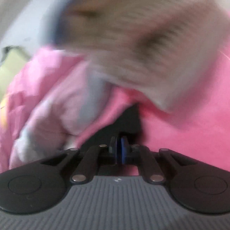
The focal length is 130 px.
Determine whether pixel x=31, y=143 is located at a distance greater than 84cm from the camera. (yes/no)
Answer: No
